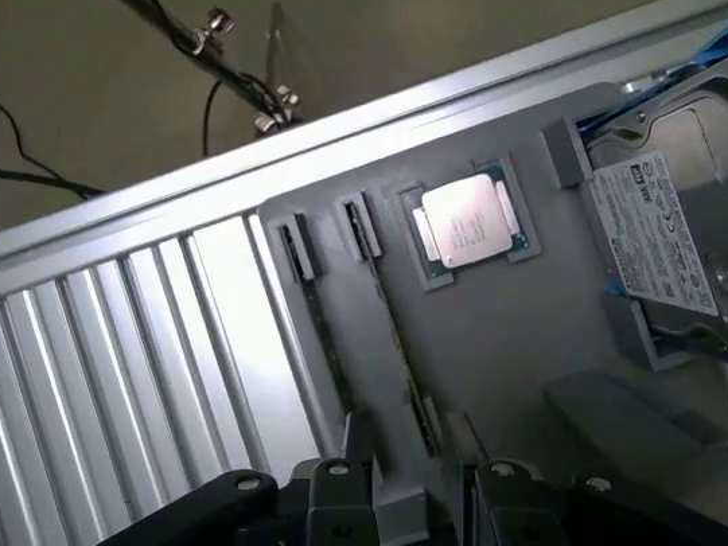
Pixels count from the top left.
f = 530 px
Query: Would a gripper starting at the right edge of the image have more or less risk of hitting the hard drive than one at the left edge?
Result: more
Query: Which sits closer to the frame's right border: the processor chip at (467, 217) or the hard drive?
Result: the hard drive
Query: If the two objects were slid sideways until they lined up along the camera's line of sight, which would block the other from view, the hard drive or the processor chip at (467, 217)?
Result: the hard drive
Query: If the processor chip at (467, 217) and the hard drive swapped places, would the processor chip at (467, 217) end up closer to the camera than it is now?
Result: yes
